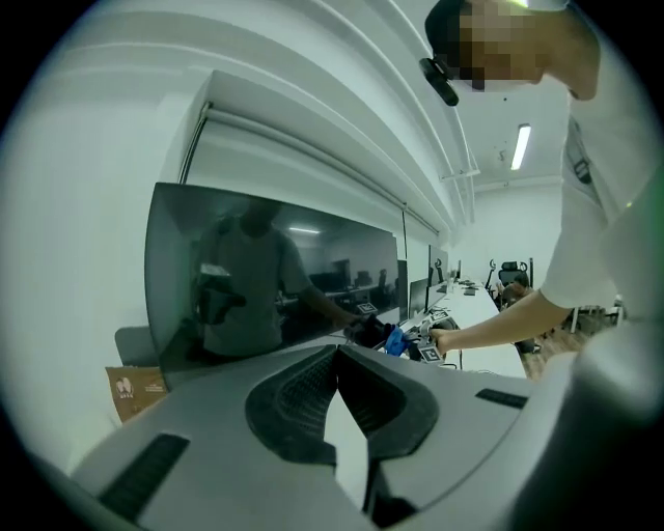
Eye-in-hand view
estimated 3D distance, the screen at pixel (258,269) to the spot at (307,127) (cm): 78.5
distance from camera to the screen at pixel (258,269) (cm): 23.2
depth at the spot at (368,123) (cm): 74.4
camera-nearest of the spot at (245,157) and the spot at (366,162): spot at (245,157)
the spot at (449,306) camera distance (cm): 113.2
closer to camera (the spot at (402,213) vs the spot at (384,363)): spot at (384,363)
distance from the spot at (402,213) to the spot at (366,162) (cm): 83.1
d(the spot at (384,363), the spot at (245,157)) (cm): 80.1
